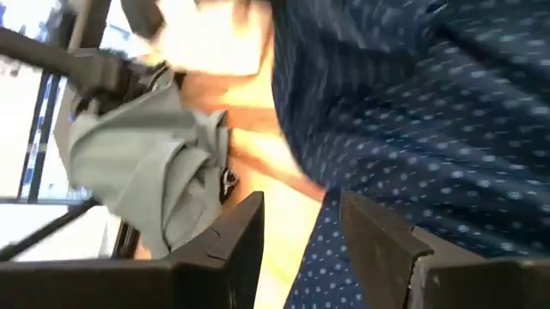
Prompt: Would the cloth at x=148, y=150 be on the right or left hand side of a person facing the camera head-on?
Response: right

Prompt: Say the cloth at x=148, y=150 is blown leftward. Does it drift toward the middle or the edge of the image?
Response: the edge

